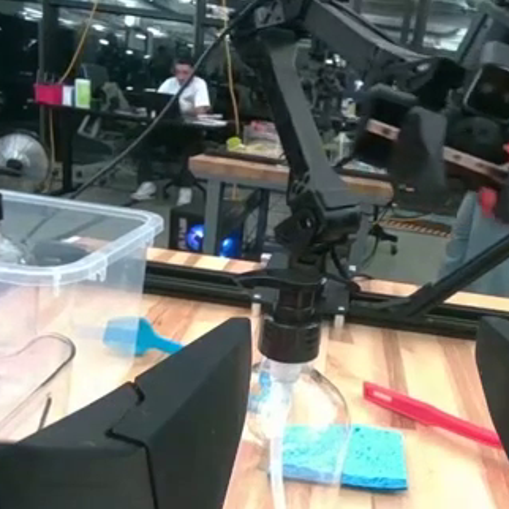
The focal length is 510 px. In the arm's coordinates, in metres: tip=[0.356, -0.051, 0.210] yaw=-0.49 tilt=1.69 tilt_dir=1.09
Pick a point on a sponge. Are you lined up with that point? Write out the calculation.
Sponge: at (375, 457)
Where the gripper would land if lowered vertically: below the picture
Error right in the picture ~ 0.050 m
Error up in the picture ~ 0.240 m
Picture right, in the arm's axes = (cos(yaw), sin(yaw)) = (cos(-0.49), sin(-0.49)) = (0.882, -0.471)
Picture up, in the arm's axes = (-sin(yaw), cos(yaw)) = (0.471, 0.882)
Move = error right * picture right + error up * picture up = 0.050 * (0.882, -0.471) + 0.240 * (0.471, 0.882) = (0.157, 0.188) m
Target = tip + move = (0.356, -0.051) + (0.157, 0.188) = (0.513, 0.137) m
Distance to move = sqrt(0.157**2 + 0.188**2) = 0.245 m
Lined up (within 0.02 m)? 0.245 >= 0.02, so no
